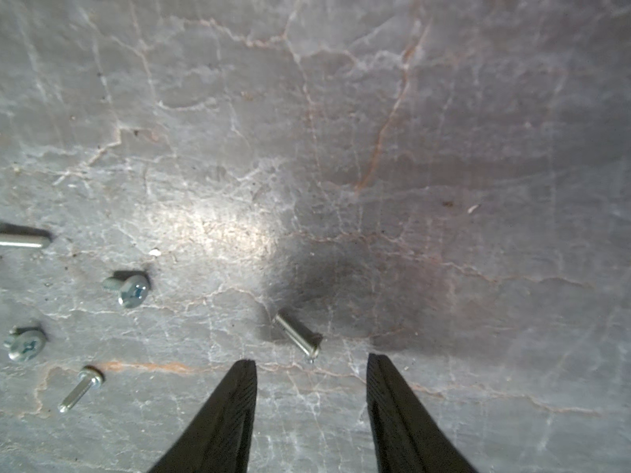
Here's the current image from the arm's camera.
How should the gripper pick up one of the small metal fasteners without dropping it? It should close gently around the middle of the shank and confirm a firm hold before lifting.
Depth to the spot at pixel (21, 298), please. 11.5 cm
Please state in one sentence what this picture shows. The picture shows a few loose metal screws on a veined grey surface, with two dark gripper fingers at the bottom.
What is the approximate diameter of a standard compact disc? A standard compact disc is about 12 centimetres in diameter.
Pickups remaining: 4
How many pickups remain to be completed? 4 pickups
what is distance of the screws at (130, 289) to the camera 9.7 cm
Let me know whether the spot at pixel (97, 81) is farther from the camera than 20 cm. no
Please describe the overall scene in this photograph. A grey, stone-like surface with pale and rust-coloured veins fills the view, and a bright patch of light reflects from it. Several small metal fasteners lie scattered on the left and near the lower centre. Two dark gripper fingers extend into the frame from the bottom edge.
